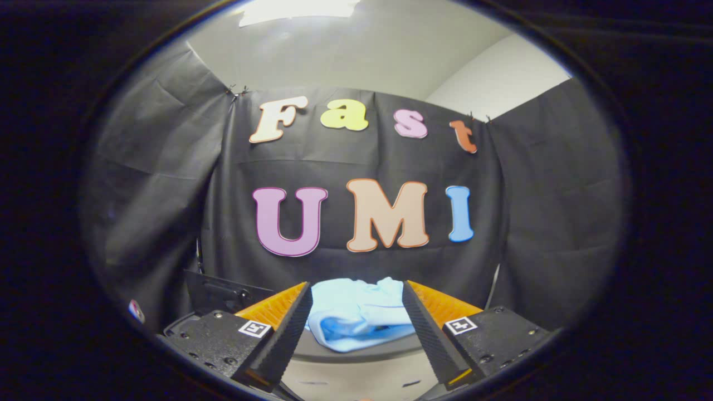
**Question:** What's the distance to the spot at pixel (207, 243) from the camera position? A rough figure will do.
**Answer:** The distance from the camera to the spot at pixel (207, 243) is 57 cm.

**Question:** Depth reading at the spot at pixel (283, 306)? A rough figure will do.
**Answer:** The distance from the camera to the spot at pixel (283, 306) is 10 cm.

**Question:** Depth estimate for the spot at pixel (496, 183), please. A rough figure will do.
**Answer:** The range from the camera to the spot at pixel (496, 183) is 83 cm.

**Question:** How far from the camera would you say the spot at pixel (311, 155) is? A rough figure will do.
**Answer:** The camera sees the spot at pixel (311, 155) at a depth of 69 cm.

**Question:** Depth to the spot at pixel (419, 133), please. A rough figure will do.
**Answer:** Along the camera's viewing axis, the spot at pixel (419, 133) is 80 cm out.

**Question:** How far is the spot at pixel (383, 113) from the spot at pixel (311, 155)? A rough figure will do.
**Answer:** The real-world distance between the spot at pixel (383, 113) and the spot at pixel (311, 155) is approximately 43 cm.

